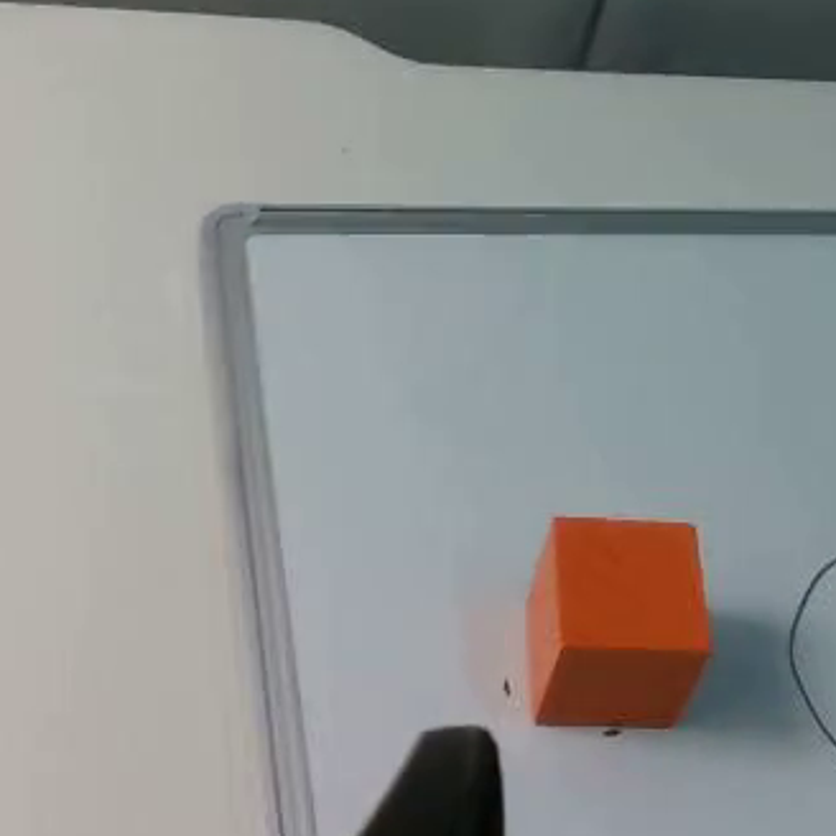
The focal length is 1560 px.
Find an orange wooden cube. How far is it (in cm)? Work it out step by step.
Pixel: (620, 643)
Opposite edges: (619, 521), (619, 725)
Span in the image = 725 - 521 = 204 px
Physical span ≈ 6.7 cm
Distance = focal length × physical span / span in the image = 1560 × 6.7 / 204 = 51.2 cm
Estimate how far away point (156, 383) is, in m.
0.573
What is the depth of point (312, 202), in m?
0.655
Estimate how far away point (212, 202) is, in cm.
64.3
